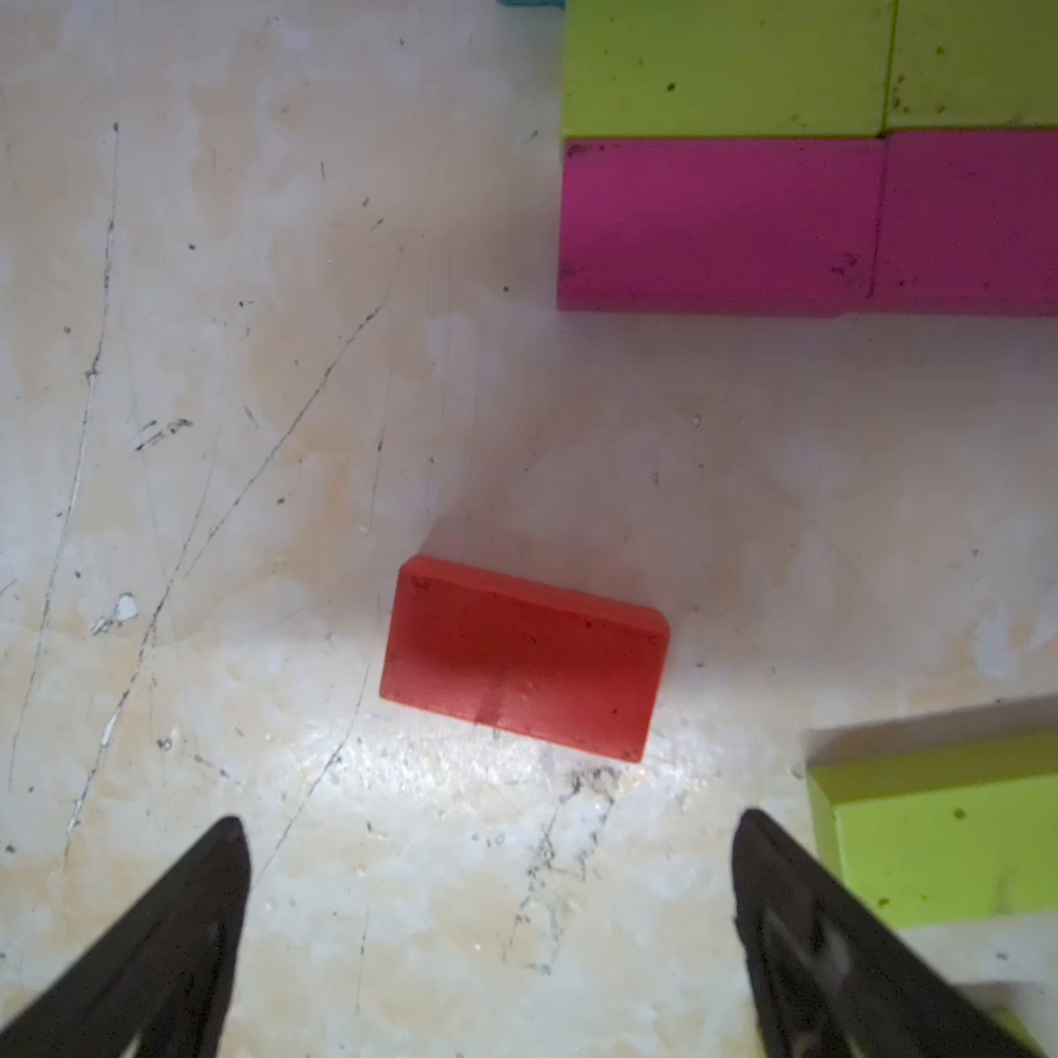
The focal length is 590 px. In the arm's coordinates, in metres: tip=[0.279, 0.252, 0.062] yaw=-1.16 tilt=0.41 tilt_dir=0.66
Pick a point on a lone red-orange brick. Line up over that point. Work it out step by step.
Lone red-orange brick: pixel (526, 655)
Going straight down, the gripper lands at: (506, 749)
Gap right in the picture: about 0.004 m
Gap up in the picture: about 0.021 m
Picture right, in the arm's axes = (cos(yaw), sin(yaw)) = (cos(-1.16), sin(-1.16)) = (0.399, -0.917)
Picture up, in the arm's axes = (-sin(yaw), cos(yaw)) = (0.917, 0.399)
Move = gap right * picture right + gap up * picture up = 0.004 * (0.399, -0.917) + 0.021 * (0.917, 0.399) = (0.021, 0.005) m
Target = tip + move = (0.279, 0.252) + (0.021, 0.005) = (0.300, 0.257) m
Distance to move = sqrt(0.021^2 + 0.005^2) = 0.022 m
Already lined up (within 0.02 m)? 0.022 >= 0.02, so no
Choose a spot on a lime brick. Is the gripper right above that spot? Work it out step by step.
Lime brick: pixel (989, 825)
Going straight down, the gripper lands at: (506, 749)
Gap right in the picture: about 0.102 m
Gap up in the picture: about -0.009 m
Picture right, in the arm's axes = (cos(yaw), sin(yaw)) = (cos(-1.16), sin(-1.16)) = (0.399, -0.917)
Picture up, in the arm's axes = (-sin(yaw), cos(yaw)) = (0.917, 0.399)
Move = gap right * picture right + gap up * picture up = 0.102 * (0.399, -0.917) + (-0.009) * (0.917, 0.399) = (0.032, -0.097) m
Target = tip + move = (0.279, 0.252) + (0.032, -0.097) = (0.311, 0.155) m
Distance to move = sqrt(0.032^2 + (-0.097)^2) = 0.102 m
Lined up (within 0.02 m)? 0.102 >= 0.02, so no
